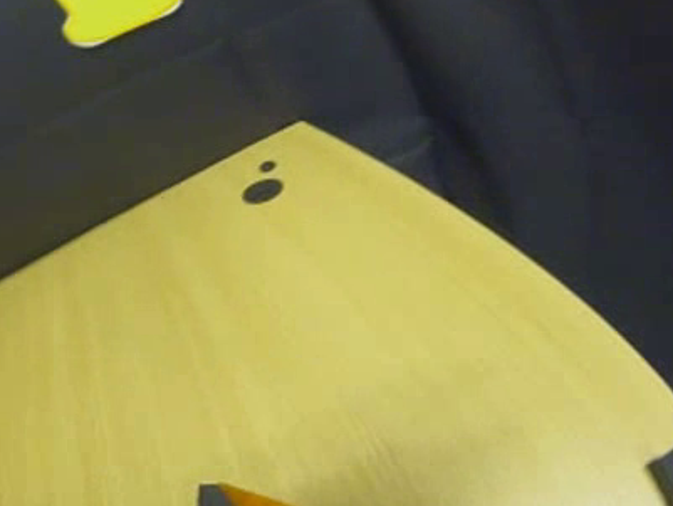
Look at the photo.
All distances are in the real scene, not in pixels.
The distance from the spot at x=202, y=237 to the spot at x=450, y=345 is 33 cm.
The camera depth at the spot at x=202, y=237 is 59 cm.
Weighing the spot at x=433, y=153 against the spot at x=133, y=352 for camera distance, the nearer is the spot at x=133, y=352.
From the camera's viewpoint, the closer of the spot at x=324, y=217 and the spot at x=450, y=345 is the spot at x=450, y=345.
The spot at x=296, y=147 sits 69 cm from the camera.
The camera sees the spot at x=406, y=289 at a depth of 47 cm.
